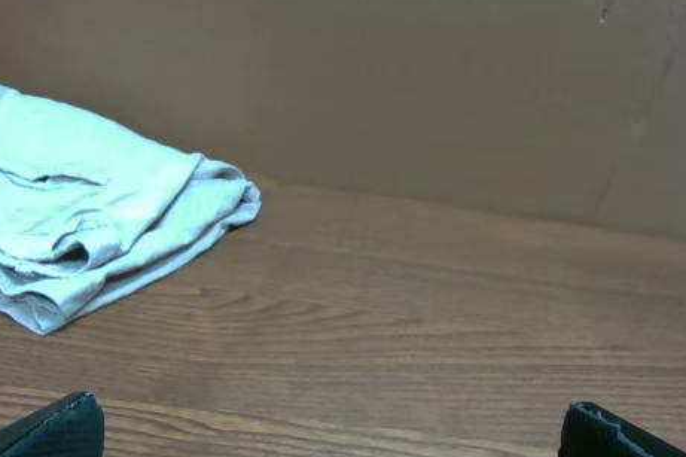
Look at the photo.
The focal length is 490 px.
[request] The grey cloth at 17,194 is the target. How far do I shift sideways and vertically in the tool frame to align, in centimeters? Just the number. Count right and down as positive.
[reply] [-27.1, 6.5]
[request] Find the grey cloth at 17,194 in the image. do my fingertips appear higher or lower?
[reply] lower
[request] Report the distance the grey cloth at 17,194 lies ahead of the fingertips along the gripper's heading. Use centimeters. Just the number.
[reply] 31.6
